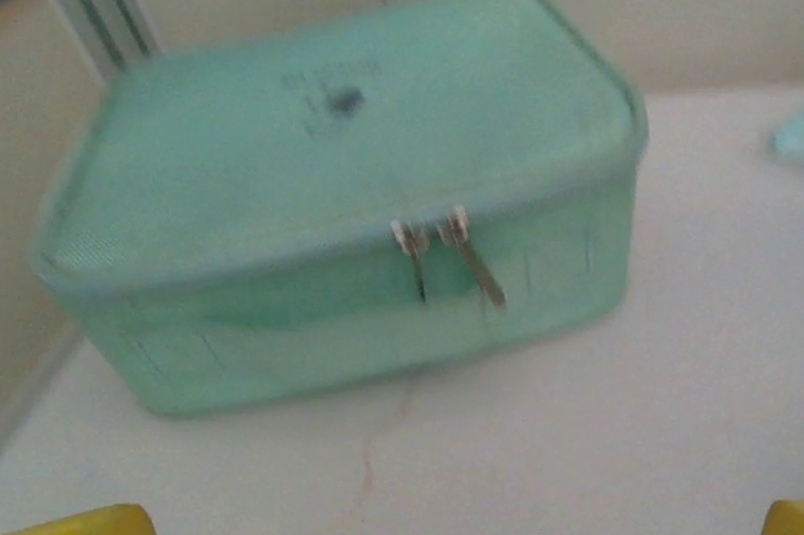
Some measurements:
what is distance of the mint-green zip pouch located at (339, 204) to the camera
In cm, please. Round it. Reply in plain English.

The camera sees the mint-green zip pouch located at (339, 204) at a depth of 23 centimetres.

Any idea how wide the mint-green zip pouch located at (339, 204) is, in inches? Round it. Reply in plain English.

The mint-green zip pouch located at (339, 204) measures 9 inches across.

